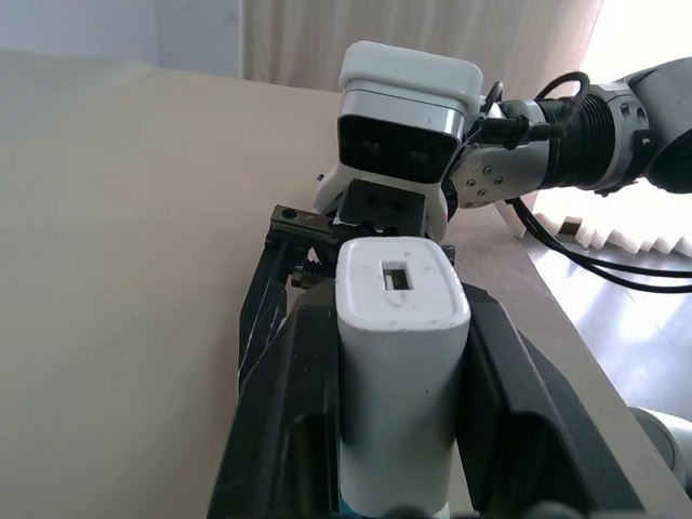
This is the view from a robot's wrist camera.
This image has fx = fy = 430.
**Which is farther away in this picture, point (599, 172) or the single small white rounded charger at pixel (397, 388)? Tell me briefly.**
That would be point (599, 172).

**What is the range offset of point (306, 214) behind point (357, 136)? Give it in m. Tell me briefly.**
My estimate is 0.039 meters.

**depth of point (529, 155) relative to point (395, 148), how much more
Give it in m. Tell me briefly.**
Approximately 0.098 meters.

